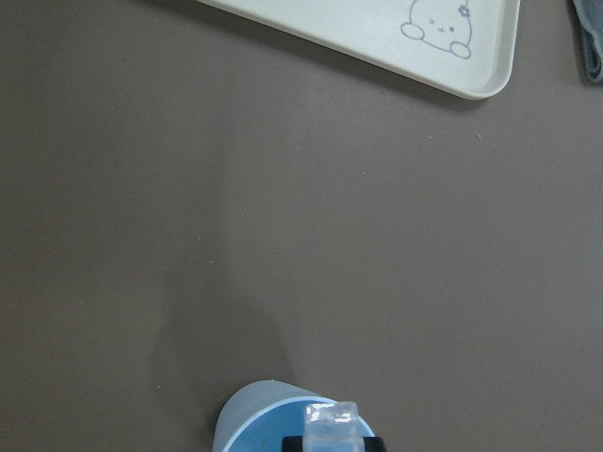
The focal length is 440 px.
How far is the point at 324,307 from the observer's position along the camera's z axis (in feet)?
0.917

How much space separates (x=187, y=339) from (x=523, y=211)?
25.8 centimetres

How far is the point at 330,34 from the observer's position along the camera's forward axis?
0.301 m

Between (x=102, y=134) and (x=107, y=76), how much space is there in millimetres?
35

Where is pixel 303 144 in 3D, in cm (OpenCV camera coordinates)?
(0.1, -5.5, 28.8)

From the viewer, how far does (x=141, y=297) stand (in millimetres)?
251

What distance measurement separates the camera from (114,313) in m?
0.246

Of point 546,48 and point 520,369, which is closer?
point 520,369

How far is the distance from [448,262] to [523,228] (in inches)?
2.77

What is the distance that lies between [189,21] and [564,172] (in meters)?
0.300

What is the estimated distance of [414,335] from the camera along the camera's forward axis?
0.294 metres

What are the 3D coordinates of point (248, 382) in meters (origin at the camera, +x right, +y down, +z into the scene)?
(-0.032, 0.092, 0.262)

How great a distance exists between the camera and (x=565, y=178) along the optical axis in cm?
34.6

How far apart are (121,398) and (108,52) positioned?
0.660 ft

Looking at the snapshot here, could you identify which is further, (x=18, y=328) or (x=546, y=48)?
(x=546, y=48)

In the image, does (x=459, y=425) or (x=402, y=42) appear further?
(x=402, y=42)

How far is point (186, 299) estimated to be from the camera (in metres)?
0.257

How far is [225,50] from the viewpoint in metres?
0.281

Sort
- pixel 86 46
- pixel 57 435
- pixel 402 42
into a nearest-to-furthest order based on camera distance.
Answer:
pixel 57 435, pixel 86 46, pixel 402 42

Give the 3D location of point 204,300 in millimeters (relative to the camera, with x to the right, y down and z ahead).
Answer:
(-58, 43, 260)

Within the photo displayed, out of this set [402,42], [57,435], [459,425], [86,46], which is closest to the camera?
[57,435]

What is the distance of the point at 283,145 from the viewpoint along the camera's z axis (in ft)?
0.934

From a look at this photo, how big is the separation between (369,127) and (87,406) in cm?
24.2
